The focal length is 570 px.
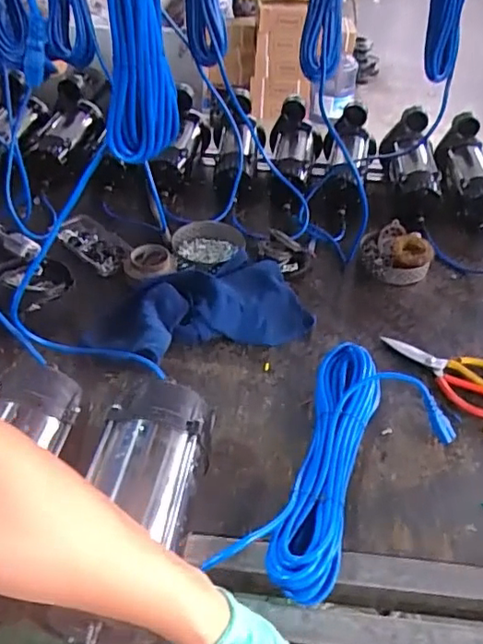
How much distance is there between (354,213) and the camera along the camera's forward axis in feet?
3.88

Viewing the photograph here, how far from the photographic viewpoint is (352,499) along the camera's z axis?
0.70m

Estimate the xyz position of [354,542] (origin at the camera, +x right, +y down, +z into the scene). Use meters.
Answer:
(0.129, 0.252, 0.659)

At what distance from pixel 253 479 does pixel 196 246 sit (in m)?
0.49

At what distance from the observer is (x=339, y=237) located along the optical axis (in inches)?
44.16

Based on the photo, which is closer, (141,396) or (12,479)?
(12,479)

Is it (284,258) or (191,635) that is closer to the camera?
(191,635)

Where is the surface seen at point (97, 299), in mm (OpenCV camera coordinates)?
(-225, -36, 900)

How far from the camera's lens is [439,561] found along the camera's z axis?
644 mm

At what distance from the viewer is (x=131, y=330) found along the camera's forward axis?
33.45 inches

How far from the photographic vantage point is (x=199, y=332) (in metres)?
0.89

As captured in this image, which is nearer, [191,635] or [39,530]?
[39,530]

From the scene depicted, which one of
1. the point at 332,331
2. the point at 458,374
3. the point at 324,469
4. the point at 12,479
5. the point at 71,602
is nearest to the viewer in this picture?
the point at 12,479

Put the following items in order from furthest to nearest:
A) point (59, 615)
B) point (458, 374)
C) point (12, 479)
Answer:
point (458, 374)
point (59, 615)
point (12, 479)

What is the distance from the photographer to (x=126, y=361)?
830 millimetres

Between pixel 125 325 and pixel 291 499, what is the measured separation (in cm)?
36.6

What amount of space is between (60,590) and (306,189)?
0.95m

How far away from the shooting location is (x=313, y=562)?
0.59m

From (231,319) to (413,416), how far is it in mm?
310

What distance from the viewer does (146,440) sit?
60.7 centimetres

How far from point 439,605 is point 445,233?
2.484 feet

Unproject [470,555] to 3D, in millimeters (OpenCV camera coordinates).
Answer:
(258, 263, 648)

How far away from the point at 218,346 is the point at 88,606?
495 mm
